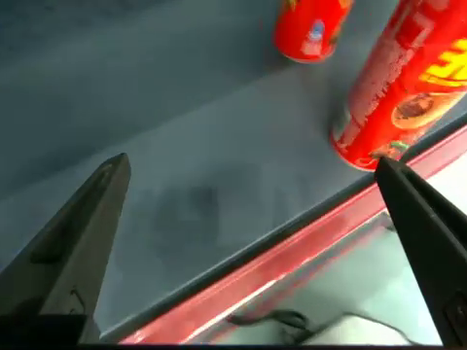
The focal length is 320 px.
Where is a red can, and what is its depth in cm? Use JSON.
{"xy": [447, 39], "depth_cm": 15.9}
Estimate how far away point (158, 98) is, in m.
0.309
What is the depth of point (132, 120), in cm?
29.7
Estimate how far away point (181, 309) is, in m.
0.230
